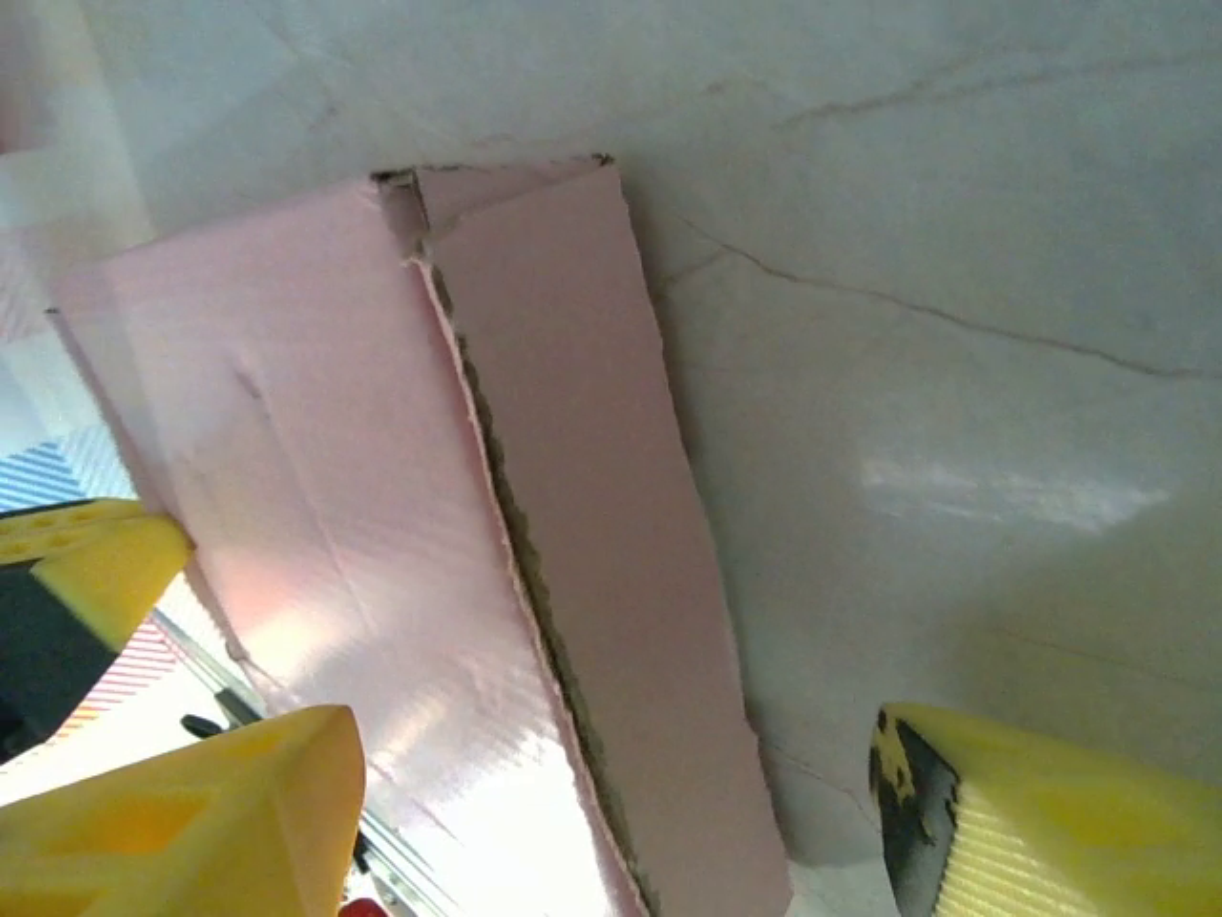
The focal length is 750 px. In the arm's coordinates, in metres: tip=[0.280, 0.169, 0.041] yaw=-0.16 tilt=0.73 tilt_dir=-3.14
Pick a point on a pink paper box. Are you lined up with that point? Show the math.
Pink paper box: pixel (558, 765)
Going straight down, the gripper lands at: (705, 654)
Error right in the image: about -0.008 m
Error up in the image: about -0.010 m
Image right, in the arm's axes = (cos(yaw), sin(yaw)) = (cos(-0.16), sin(-0.16)) = (0.987, -0.159)
Image up, in the arm's axes = (-sin(yaw), cos(yaw)) = (0.159, 0.987)
Move = error right * image right + error up * image up = -0.008 * (0.987, -0.159) + (-0.010) * (0.159, 0.987) = (-0.009, -0.009) m
New position = tip + move = (0.280, 0.169) + (-0.009, -0.009) = (0.271, 0.160) m
Length of the move = sqrt((-0.009)^2 + (-0.009)^2) = 0.013 m
Lined up (within 0.02 m)? 0.013 < 0.02, so yes
